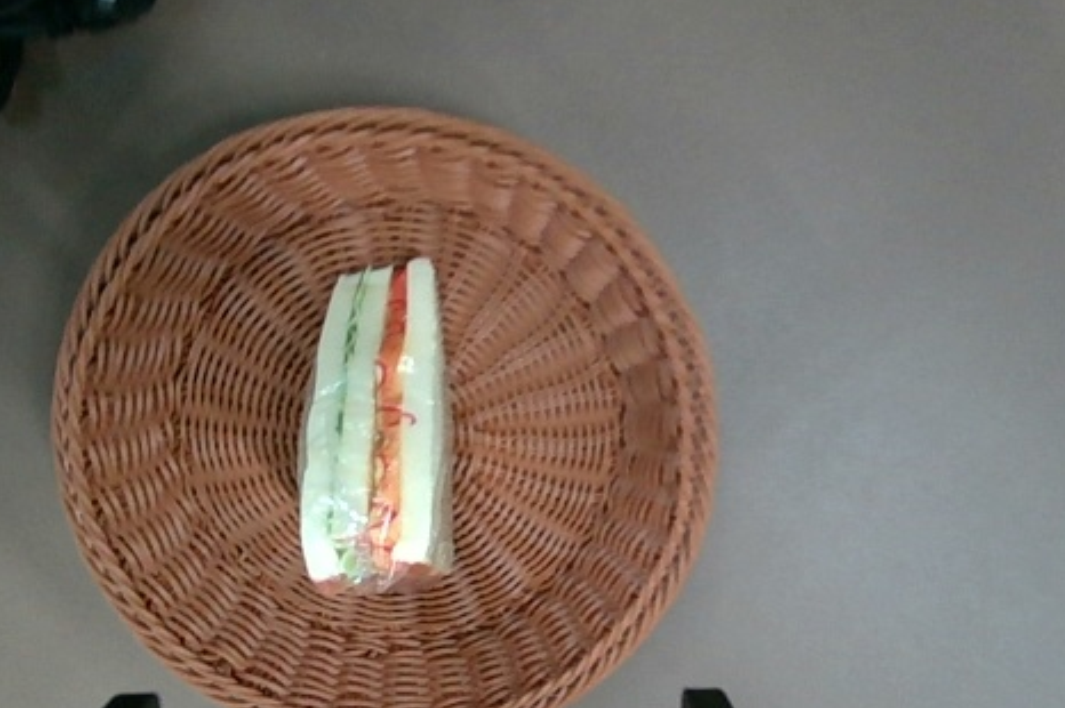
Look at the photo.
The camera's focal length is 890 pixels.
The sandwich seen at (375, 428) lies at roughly 35 centimetres from the camera.
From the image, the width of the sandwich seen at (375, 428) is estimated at 6 centimetres.
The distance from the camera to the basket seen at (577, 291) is 42 centimetres.
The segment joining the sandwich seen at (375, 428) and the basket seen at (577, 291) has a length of 13 centimetres.
